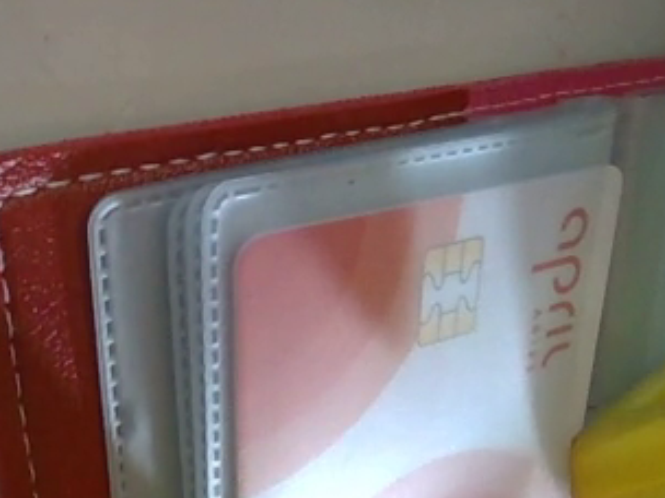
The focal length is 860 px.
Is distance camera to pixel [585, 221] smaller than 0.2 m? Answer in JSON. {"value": true}
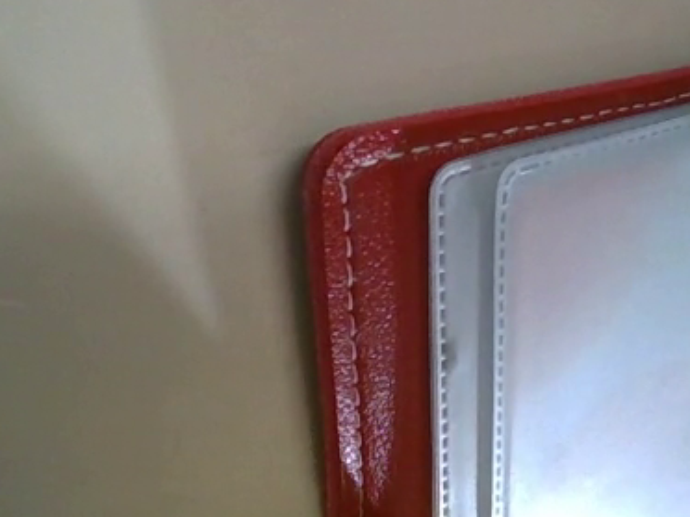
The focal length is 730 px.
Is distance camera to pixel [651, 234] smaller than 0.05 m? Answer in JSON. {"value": false}
